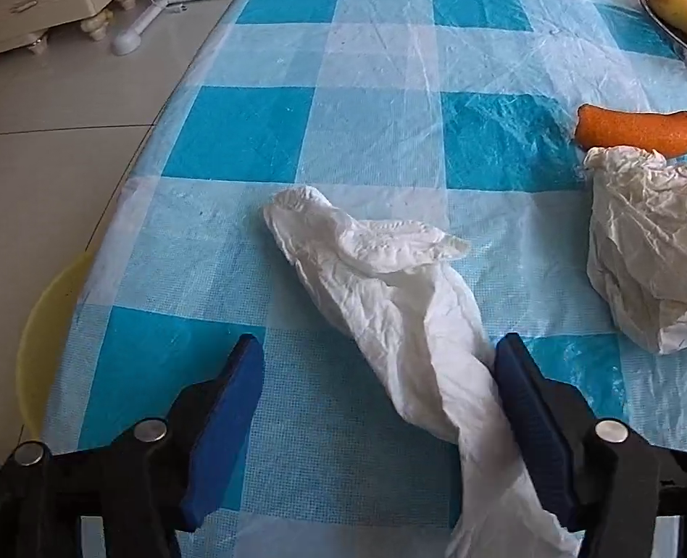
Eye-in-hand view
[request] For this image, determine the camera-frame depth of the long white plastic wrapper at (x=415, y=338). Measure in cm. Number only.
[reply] 10.4
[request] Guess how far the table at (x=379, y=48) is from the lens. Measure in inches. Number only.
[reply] 7.8
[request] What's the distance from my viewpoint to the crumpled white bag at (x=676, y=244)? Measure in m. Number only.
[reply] 0.104
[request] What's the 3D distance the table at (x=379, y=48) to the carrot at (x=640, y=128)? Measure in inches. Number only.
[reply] 5.0
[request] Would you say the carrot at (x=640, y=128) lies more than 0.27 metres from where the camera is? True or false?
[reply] false
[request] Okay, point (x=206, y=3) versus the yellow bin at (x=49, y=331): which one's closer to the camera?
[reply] yellow bin at (x=49, y=331)
